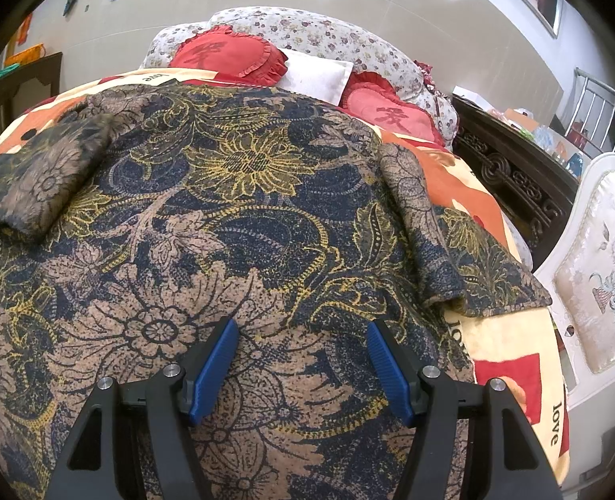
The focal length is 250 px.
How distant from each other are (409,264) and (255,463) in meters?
0.154

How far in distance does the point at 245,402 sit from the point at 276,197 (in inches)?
5.24

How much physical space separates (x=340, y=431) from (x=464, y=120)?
1430 millimetres

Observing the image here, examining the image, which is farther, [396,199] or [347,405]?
[396,199]

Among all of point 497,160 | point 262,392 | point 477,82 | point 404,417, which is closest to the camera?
point 404,417

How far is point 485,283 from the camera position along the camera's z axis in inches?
9.20

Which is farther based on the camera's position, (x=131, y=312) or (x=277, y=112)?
(x=277, y=112)

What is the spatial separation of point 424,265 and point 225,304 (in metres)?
0.117

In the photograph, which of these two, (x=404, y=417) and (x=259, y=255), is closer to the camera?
(x=404, y=417)

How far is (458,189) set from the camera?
1.169ft

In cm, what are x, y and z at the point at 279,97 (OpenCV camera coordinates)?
(-3.1, -17.5, 24.1)

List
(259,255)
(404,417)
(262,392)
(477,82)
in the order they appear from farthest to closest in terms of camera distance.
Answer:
(477,82) → (259,255) → (262,392) → (404,417)

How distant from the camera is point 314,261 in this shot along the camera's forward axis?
147 millimetres

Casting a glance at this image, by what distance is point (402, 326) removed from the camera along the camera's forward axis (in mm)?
130

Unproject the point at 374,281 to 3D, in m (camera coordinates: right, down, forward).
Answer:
(0.043, 0.020, 0.151)

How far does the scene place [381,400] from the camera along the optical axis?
0.324 ft

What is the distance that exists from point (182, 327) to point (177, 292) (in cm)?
1.9

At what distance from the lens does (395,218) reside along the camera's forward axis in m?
0.185

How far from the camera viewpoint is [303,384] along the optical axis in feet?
0.317

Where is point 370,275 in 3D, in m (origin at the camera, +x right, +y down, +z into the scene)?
(0.040, 0.016, 0.152)

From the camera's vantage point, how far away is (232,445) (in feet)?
0.228

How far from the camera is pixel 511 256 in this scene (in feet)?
0.872

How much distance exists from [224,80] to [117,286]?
472 millimetres
